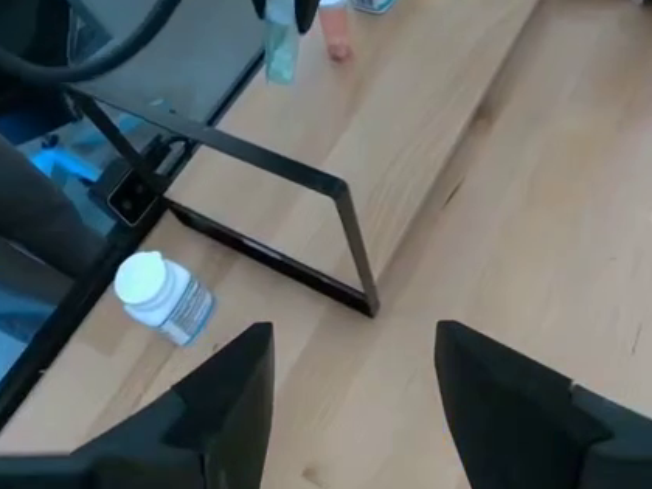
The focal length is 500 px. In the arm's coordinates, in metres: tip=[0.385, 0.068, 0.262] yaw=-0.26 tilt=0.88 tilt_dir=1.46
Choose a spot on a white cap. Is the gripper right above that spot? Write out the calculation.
White cap: at (140, 277)
Going straight down, the gripper lands at: (405, 471)
Offset right in the picture ~ -0.172 m
Offset up in the picture ~ 0.121 m
Picture right, in the arm's axes = (cos(yaw), sin(yaw)) = (cos(-0.26), sin(-0.26)) = (0.966, -0.257)
Picture up, in the arm's axes = (-sin(yaw), cos(yaw)) = (0.257, 0.966)
Move = offset right * picture right + offset up * picture up = -0.172 * (0.966, -0.257) + 0.121 * (0.257, 0.966) = (-0.135, 0.161) m
New position = tip + move = (0.385, 0.068) + (-0.135, 0.161) = (0.250, 0.229) m
Distance to move = sqrt((-0.135)**2 + 0.161**2) = 0.210 m
Lined up (within 0.02 m)? 0.210 >= 0.02, so no
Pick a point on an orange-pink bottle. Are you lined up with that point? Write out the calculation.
Orange-pink bottle: at (334, 6)
Going straight down, the gripper lands at: (405, 471)
Offset right in the picture ~ -0.027 m
Offset up in the picture ~ 0.345 m
Picture right, in the arm's axes = (cos(yaw), sin(yaw)) = (cos(-0.26), sin(-0.26)) = (0.966, -0.257)
Picture up, in the arm's axes = (-sin(yaw), cos(yaw)) = (0.257, 0.966)
Move = offset right * picture right + offset up * picture up = -0.027 * (0.966, -0.257) + 0.345 * (0.257, 0.966) = (0.063, 0.340) m
New position = tip + move = (0.385, 0.068) + (0.063, 0.340) = (0.448, 0.408) m
Distance to move = sqrt(0.063**2 + 0.340**2) = 0.346 m
Lined up (within 0.02 m)? 0.346 >= 0.02, so no
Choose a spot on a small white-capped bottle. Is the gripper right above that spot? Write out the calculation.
Small white-capped bottle: at (168, 300)
Going straight down, the gripper lands at: (405, 471)
Offset right in the picture ~ -0.158 m
Offset up in the picture ~ 0.110 m
Picture right, in the arm's axes = (cos(yaw), sin(yaw)) = (cos(-0.26), sin(-0.26)) = (0.966, -0.257)
Picture up, in the arm's axes = (-sin(yaw), cos(yaw)) = (0.257, 0.966)
Move = offset right * picture right + offset up * picture up = -0.158 * (0.966, -0.257) + 0.110 * (0.257, 0.966) = (-0.124, 0.147) m
New position = tip + move = (0.385, 0.068) + (-0.124, 0.147) = (0.261, 0.215) m
Distance to move = sqrt((-0.124)**2 + 0.147**2) = 0.192 m
Lined up (within 0.02 m)? 0.192 >= 0.02, so no
